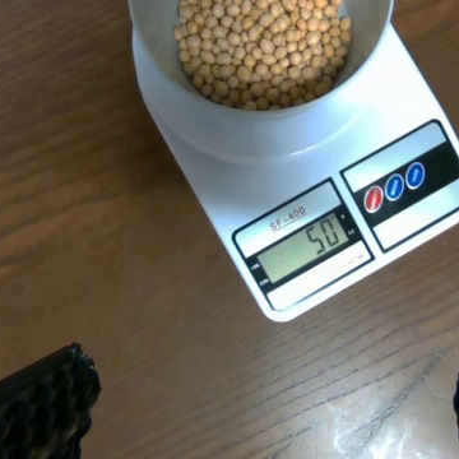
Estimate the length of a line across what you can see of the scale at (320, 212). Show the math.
True size ~ 15.1 cm
Opposite edges: (193, 187), (414, 64)
Size in the image = sqrt((414 - 193)**2 + (187 - 64)**2) = 253 px
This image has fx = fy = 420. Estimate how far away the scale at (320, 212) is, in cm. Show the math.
Depth = focal length * true size / size in the image = 420 * 15.1 / 253 = 25.1 cm
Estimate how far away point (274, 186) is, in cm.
24.1
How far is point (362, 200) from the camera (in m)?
0.245
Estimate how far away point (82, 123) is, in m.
0.264
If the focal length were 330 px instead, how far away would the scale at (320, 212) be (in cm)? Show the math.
Depth = focal length * true size / size in the image = 330 * 15.1 / 253 = 19.7 cm
